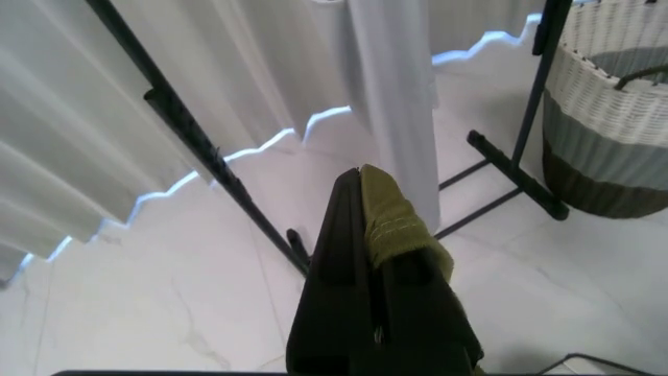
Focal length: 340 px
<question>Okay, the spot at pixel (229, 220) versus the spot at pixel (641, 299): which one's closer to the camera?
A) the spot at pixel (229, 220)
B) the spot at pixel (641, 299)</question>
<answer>B)</answer>
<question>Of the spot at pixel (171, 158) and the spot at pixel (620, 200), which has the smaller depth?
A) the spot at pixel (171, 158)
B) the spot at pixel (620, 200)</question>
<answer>B)</answer>
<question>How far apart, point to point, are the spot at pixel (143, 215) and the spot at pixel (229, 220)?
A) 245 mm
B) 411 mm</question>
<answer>B)</answer>
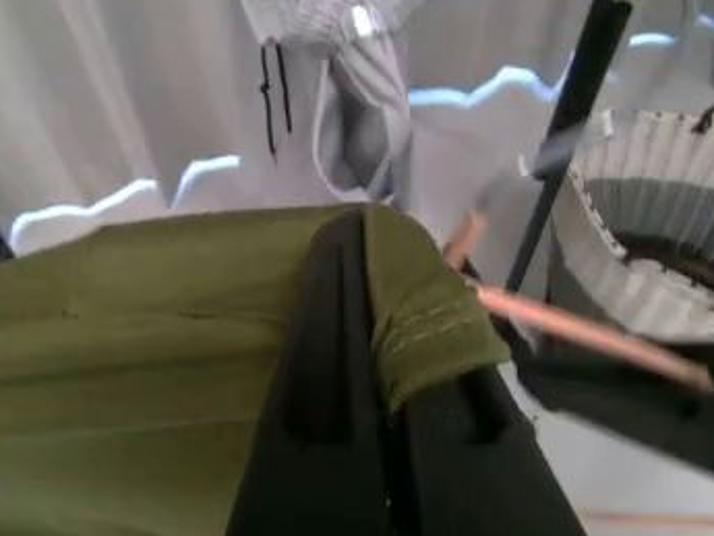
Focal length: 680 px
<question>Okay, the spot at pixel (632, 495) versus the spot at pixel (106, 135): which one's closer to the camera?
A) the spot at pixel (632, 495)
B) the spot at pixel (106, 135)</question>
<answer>A)</answer>
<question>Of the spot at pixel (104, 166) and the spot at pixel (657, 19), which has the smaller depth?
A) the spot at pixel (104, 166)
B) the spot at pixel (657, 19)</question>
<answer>A)</answer>
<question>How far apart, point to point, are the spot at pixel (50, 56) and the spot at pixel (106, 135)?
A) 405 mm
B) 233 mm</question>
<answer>B)</answer>
